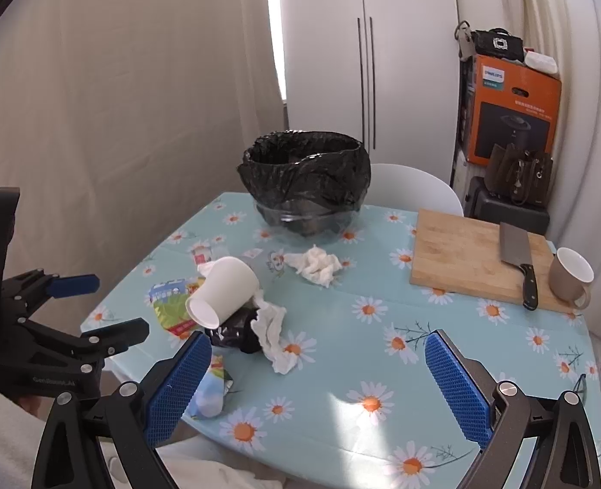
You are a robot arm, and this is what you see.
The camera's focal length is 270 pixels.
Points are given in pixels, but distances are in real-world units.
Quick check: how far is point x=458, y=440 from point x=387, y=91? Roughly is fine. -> 1489 millimetres.
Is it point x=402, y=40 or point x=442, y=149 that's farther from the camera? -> Point x=442, y=149.
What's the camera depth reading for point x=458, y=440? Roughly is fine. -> 208 millimetres.
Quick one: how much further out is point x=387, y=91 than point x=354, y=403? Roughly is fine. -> 932 millimetres.
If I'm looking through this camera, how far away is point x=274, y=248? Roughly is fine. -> 553 millimetres.
